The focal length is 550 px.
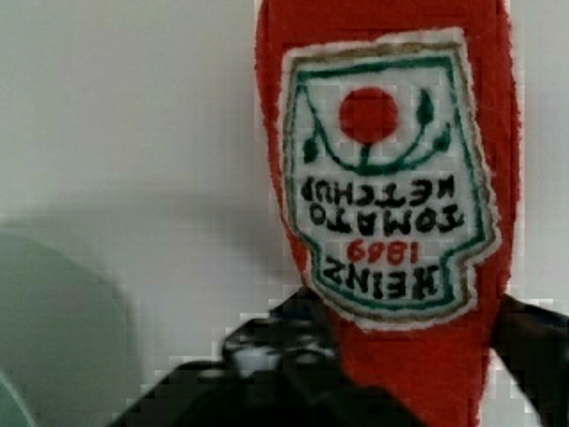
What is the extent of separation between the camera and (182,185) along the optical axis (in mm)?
179

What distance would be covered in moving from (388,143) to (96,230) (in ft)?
0.358

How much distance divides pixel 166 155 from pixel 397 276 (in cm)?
8.5

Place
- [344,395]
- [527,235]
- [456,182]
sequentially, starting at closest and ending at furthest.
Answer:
1. [344,395]
2. [456,182]
3. [527,235]

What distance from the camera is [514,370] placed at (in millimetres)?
147

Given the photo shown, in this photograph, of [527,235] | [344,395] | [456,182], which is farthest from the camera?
[527,235]

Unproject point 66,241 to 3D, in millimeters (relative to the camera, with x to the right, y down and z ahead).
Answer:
(-73, 9, 186)

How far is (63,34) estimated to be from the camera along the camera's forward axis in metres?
0.171

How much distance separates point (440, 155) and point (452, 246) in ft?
0.073

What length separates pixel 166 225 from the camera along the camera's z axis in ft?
0.600

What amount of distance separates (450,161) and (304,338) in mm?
51

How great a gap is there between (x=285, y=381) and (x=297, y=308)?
0.034 m

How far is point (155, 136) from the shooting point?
0.570ft

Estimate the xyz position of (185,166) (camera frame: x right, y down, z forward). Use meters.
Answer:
(-0.032, -0.015, 0.176)

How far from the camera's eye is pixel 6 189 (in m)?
0.179

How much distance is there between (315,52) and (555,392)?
0.096 m

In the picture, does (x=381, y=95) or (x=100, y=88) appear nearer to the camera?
(x=381, y=95)

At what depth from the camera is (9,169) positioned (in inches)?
6.96

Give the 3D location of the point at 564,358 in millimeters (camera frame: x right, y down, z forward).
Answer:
(63, 33, 123)

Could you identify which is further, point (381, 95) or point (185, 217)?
point (185, 217)

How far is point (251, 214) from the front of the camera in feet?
0.599

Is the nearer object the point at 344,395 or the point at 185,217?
the point at 344,395

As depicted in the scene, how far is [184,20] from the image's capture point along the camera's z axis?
17.1 centimetres
